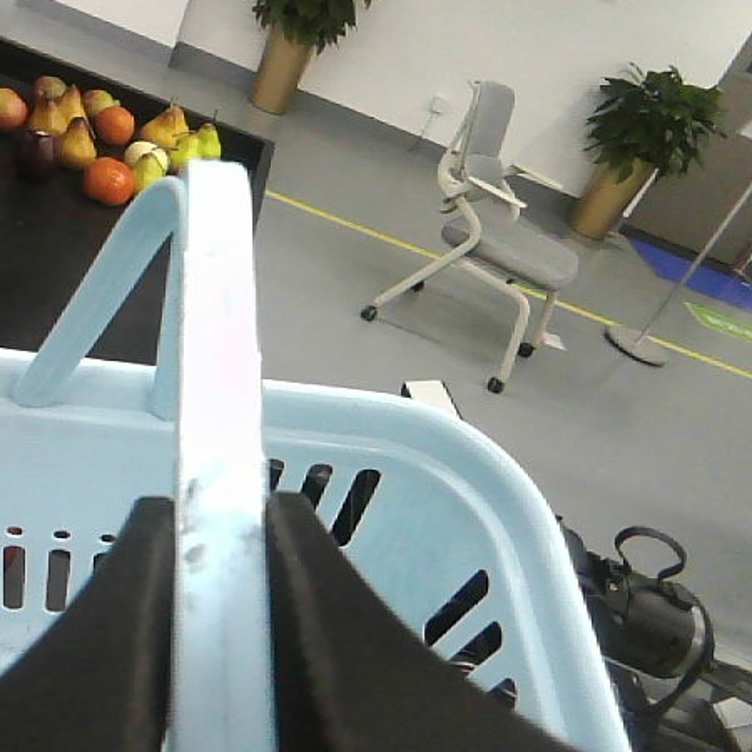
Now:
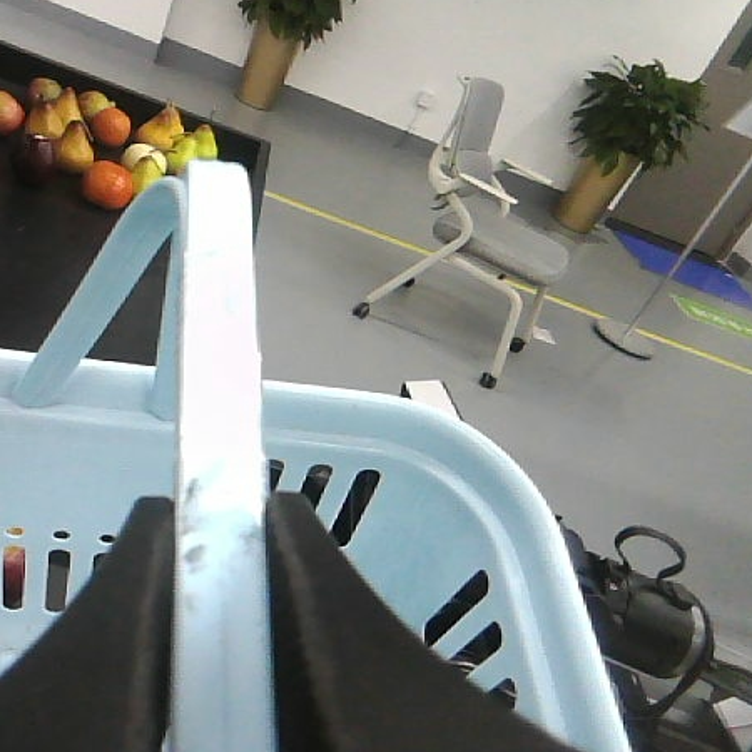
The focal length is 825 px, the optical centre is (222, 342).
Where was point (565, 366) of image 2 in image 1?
[574, 372]
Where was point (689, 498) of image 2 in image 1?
[697, 506]
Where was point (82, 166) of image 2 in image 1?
[84, 162]
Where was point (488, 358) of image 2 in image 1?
[496, 362]
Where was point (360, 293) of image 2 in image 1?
[367, 296]
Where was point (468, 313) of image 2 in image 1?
[477, 317]
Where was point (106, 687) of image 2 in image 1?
on the gripper
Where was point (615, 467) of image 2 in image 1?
[623, 473]
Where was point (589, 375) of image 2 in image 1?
[598, 381]
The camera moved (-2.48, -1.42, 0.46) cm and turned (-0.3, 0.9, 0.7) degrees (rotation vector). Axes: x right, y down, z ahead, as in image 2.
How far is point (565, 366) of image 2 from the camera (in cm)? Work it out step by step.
Match in image 1: (574, 372)
Lens distortion: small
With the camera's turn undone = (574, 372) rotated by (0.3, -0.9, -0.7) degrees = (559, 363)
Disparity in x = 559 − 565 = -6 px, too small to triangulate
Estimated depth ≈ 354.2 cm
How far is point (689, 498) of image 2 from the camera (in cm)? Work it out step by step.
Match in image 1: (697, 506)
Lens distortion: small
With the camera's turn undone = (697, 506) rotated by (0.3, -0.9, -0.7) degrees = (681, 494)
Disparity in x = 681 − 689 = -8 px, too small to triangulate
Estimated depth ≈ 292.3 cm
